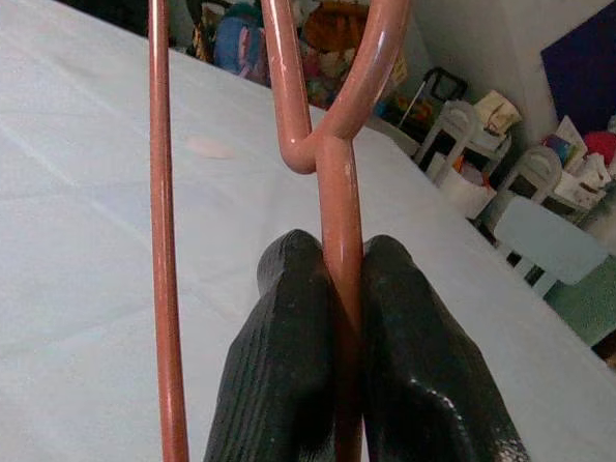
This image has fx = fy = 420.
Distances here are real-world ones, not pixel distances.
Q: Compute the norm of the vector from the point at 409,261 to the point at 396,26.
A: Roughly 1.8 inches.
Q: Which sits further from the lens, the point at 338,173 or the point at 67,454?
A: The point at 67,454.
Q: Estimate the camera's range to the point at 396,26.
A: Roughly 3.3 inches.
